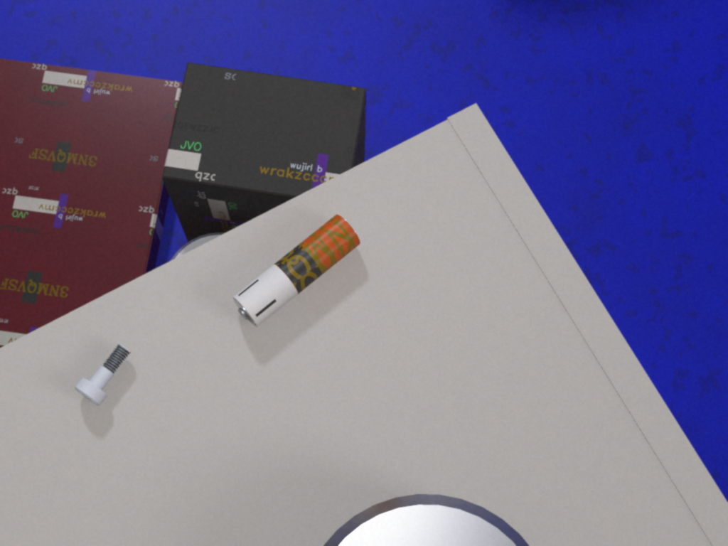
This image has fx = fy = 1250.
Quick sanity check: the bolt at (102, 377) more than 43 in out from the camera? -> no
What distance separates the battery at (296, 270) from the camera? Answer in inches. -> about 17.9 in
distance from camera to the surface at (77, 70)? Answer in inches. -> about 31.9 in
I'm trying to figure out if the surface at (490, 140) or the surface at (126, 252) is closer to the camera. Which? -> the surface at (490, 140)
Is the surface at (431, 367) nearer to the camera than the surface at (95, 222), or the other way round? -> the surface at (431, 367)
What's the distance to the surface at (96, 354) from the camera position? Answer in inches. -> about 18.1 in
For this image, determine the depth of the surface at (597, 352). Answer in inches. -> about 18.1 in
